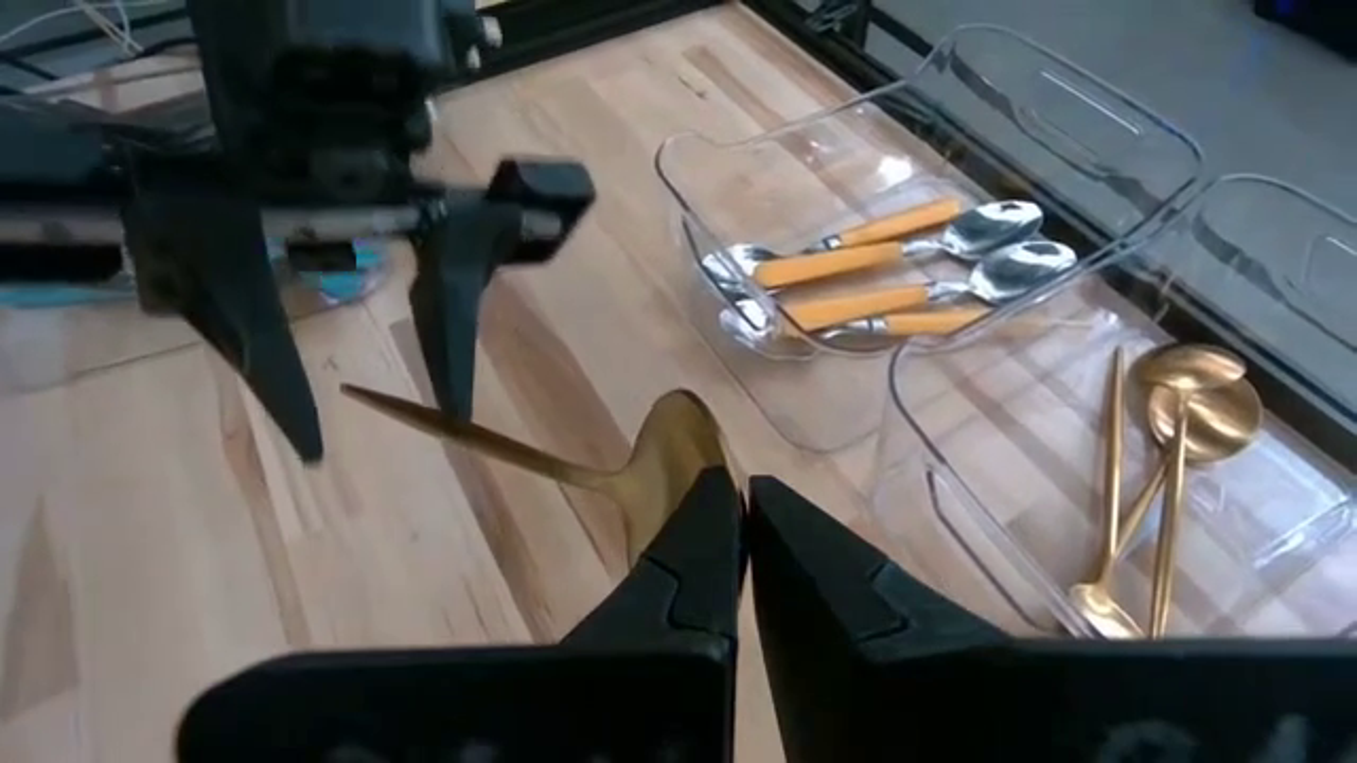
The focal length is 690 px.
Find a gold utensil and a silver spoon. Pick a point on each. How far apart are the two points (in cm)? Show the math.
Gold utensil: pixel (681, 446), depth ≈ 12.7 cm
Silver spoon: pixel (1014, 268), depth ≈ 42.4 cm
Offset in the image plane ≈ 21.8 cm
Depth offset = 42.4 − 12.7 = 29.7 cm
Total distance = √(offset in the image plane² + depth offset²) = √(21.8² + 29.7²) = 36.8 cm
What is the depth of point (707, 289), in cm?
43.6
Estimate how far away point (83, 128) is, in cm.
18.6
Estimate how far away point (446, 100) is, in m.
0.55
